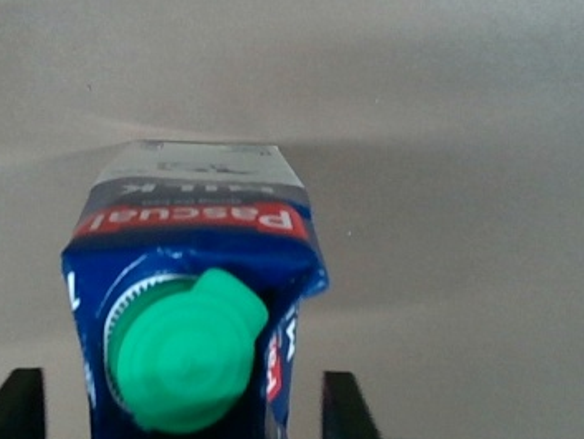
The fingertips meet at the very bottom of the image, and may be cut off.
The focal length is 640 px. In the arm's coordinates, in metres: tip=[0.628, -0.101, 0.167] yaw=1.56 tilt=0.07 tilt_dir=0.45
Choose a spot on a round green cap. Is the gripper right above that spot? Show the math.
Round green cap: at (181, 338)
Where the gripper would land: (181, 422)
Error right in the picture: about 0.002 m
Error up in the picture: about 0.034 m
Picture right, in the arm's axes = (cos(yaw), sin(yaw)) = (cos(1.56), sin(1.56)) = (0.011, 1.000)
Picture up, in the arm's axes = (-sin(yaw), cos(yaw)) = (-1.000, 0.011)
Move = error right * picture right + error up * picture up = 0.002 * (0.011, 1.000) + 0.034 * (-1.000, 0.011) = (-0.034, 0.002) m
Goal = tip + move = (0.628, -0.101) + (-0.034, 0.002) = (0.594, -0.099) m
Length of the move = sqrt((-0.034)^2 + 0.002^2) = 0.034 m
Lined up (within 0.02 m)? 0.034 >= 0.02, so no
